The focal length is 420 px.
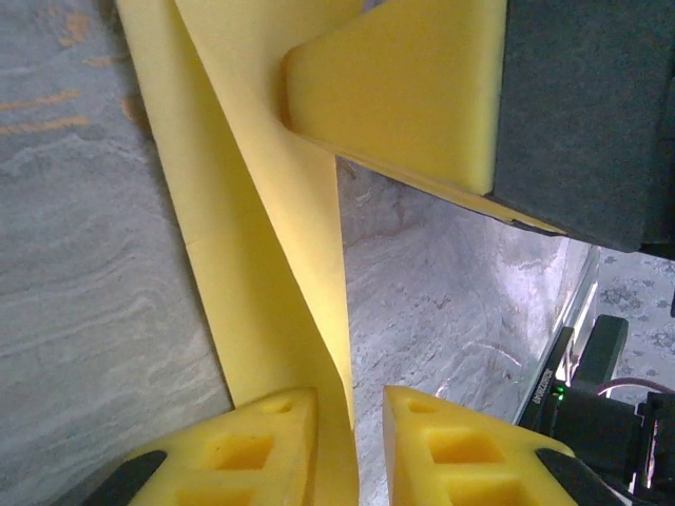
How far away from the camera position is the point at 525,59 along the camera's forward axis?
0.06 m

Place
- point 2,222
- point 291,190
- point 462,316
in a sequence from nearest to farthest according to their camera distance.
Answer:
point 2,222 < point 291,190 < point 462,316

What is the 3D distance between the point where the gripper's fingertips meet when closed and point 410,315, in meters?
0.06

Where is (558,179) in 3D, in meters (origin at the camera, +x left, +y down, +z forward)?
(-0.033, -0.011, 0.062)

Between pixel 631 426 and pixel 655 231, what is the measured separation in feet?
0.99

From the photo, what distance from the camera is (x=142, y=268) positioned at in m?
0.07

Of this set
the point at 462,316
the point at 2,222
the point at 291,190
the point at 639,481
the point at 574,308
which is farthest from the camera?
the point at 574,308

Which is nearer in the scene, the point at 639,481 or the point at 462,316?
the point at 462,316

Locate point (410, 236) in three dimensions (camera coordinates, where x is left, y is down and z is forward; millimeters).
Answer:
(-23, -6, 140)

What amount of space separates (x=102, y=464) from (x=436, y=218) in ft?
0.41

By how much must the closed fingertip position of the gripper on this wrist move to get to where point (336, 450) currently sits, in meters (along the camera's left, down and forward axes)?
(0.003, 0.013, 0.007)

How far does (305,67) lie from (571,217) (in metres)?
0.05

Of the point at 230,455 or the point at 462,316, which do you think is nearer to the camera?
the point at 230,455

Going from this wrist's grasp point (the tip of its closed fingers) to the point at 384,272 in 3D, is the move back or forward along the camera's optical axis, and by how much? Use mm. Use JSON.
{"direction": "forward", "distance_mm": 37}

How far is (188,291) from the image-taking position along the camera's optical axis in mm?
76

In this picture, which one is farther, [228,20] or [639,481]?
[639,481]

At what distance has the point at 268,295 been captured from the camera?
8.5 cm

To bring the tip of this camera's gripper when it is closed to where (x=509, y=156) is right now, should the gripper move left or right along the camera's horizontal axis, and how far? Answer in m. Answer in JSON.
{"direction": "right", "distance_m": 0.023}

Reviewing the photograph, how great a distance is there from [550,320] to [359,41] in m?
0.35

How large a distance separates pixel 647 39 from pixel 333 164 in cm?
6.1

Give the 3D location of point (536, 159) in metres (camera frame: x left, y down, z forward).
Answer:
(-0.028, -0.014, 0.060)

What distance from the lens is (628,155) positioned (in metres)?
0.07

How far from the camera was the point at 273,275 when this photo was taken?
0.08m

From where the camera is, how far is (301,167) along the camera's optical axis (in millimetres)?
88

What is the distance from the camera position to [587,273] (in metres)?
0.49

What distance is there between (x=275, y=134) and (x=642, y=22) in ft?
0.20

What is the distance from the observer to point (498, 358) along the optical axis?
0.24 meters
